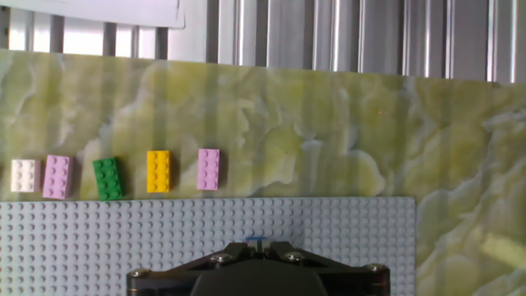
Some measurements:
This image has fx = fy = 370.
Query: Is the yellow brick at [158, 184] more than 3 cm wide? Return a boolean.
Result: False
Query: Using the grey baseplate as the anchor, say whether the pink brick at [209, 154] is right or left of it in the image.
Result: Right
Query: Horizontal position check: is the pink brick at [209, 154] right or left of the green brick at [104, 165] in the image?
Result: Right
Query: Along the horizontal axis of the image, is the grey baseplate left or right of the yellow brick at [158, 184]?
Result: Left
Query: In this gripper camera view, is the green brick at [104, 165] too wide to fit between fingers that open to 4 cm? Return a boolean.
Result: False
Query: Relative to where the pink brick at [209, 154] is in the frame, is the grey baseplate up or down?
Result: Down
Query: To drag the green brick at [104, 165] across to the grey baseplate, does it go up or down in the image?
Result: Down
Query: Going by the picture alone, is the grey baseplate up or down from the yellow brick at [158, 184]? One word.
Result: Down
